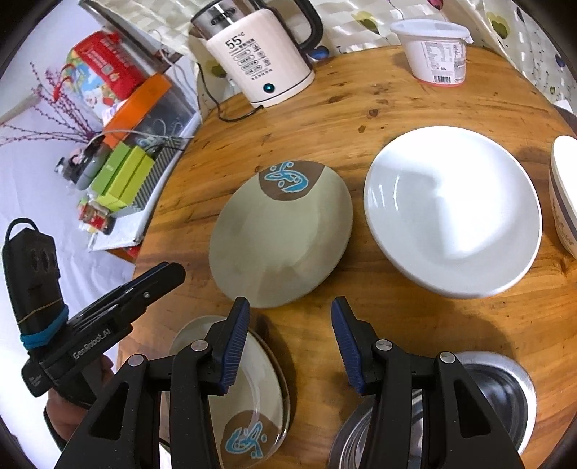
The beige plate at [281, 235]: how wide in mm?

roughly 146 millimeters

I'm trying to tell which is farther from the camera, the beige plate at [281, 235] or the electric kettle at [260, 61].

the electric kettle

